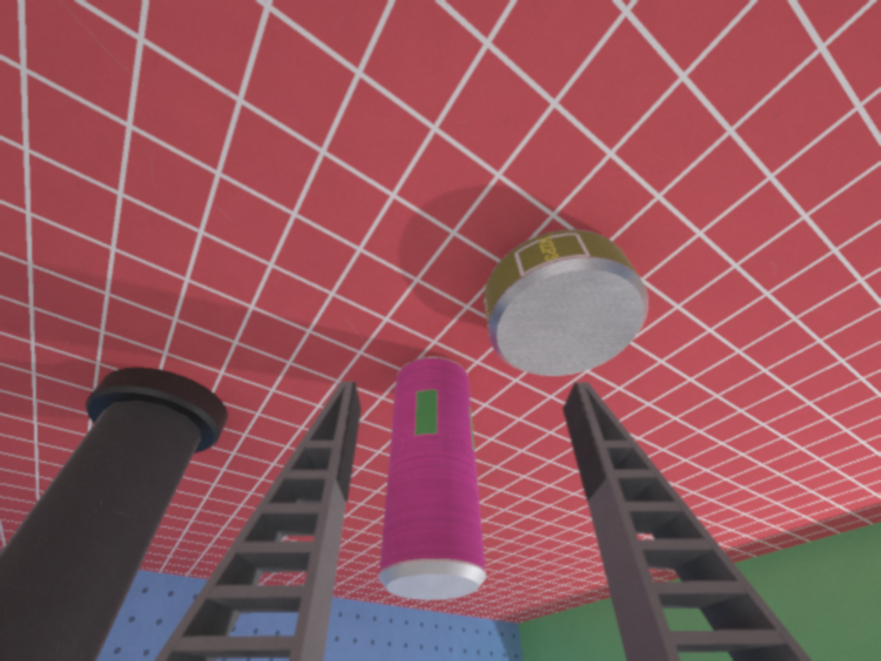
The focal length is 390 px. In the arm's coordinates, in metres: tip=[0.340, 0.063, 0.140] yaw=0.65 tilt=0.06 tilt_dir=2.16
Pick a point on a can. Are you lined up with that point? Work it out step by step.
Can: at (563, 303)
Going straight down, the gripper lands at: (450, 217)
Offset right in the image ~ 0.057 m
Offset up in the image ~ -0.029 m
Image right, in the arm's axes = (cos(yaw), sin(yaw)) = (cos(0.65), sin(0.65)) = (0.796, 0.605)
Image up, in the arm's axes = (-sin(yaw), cos(yaw)) = (-0.605, 0.796)
Move = offset right * image right + offset up * image up = 0.057 * (0.796, 0.605) + (-0.029) * (-0.605, 0.796) = (0.063, 0.011) m
Target = tip + move = (0.340, 0.063) + (0.063, 0.011) = (0.403, 0.074) m
Distance to move = sqrt(0.063**2 + 0.011**2) = 0.064 m
Lined up (within 0.02 m)? 0.064 >= 0.02, so no
